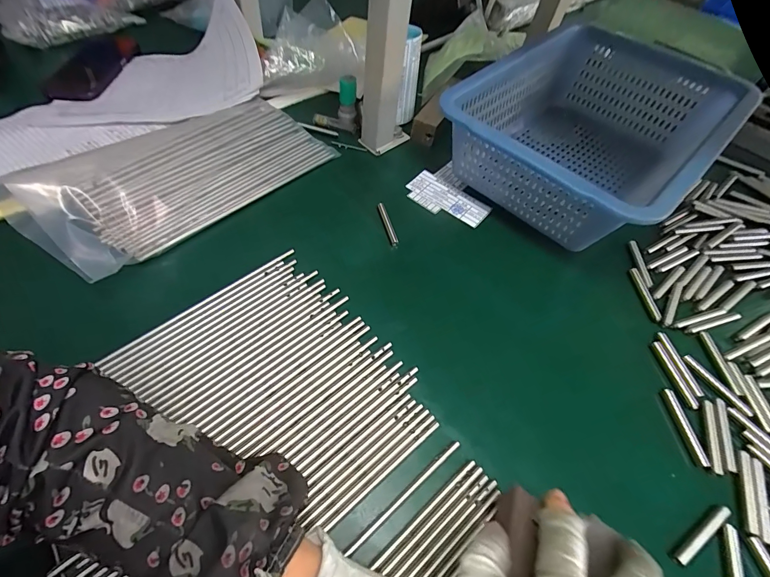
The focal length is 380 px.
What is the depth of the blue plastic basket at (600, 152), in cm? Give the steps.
Endpoints: (473, 73), (679, 204)
Physical size ≈ 27.5 cm
Size in the image = √((679 − 473)² + (204 − 73)²) = 244 px
Distance = focal length × physical size ÷ size in the image = 380 × 27.5 ÷ 244 = 42.8 cm
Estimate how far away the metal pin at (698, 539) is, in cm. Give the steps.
Endpoints: (727, 506), (677, 562)
Physical size ≈ 5.1 cm
Size in the image = √((727 − 677)² + (562 − 506)²) = 75 px
Distance = focal length × physical size ÷ size in the image = 380 × 5.1 ÷ 75 = 25.8 cm
